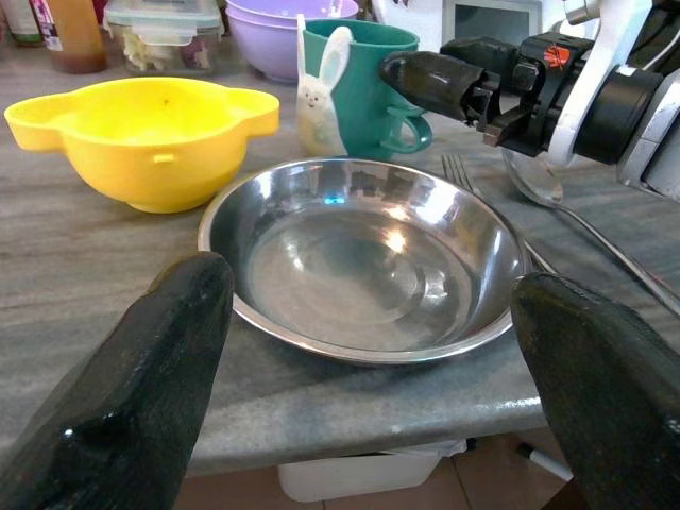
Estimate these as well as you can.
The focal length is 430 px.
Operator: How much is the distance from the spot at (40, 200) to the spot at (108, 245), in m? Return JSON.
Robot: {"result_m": 0.069}
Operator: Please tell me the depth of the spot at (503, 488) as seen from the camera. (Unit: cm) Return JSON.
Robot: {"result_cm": 86.0}
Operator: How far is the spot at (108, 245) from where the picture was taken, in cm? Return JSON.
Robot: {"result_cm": 23.3}
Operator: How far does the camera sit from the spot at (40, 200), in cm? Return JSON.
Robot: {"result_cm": 26.0}
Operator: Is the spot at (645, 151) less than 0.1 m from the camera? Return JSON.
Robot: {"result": false}
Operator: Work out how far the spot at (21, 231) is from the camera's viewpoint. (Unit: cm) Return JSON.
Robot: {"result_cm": 23.6}
